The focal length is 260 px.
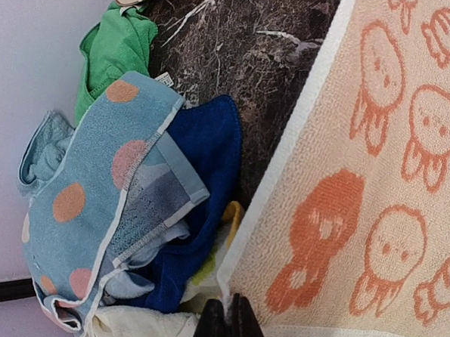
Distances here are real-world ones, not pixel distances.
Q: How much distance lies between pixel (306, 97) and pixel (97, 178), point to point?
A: Around 19.1 cm
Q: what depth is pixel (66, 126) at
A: Around 38.7 cm
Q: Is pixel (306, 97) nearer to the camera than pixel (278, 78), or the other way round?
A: Pixel (306, 97)
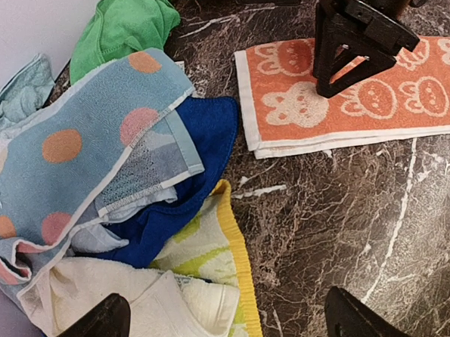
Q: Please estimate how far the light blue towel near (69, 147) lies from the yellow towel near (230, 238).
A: Around 17.8 cm
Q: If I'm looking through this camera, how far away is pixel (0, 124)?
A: Around 29.2 cm
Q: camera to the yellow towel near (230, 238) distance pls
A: Around 22.7 cm
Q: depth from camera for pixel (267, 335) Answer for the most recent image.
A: Around 21.8 cm
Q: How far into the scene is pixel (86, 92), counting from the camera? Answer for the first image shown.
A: Around 27.6 cm
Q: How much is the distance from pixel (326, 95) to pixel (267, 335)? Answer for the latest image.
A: Around 24.2 cm
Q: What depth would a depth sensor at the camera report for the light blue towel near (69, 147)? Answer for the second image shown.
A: Around 22.4 cm
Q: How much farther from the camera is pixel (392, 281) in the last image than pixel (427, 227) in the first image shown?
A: 7.9 cm
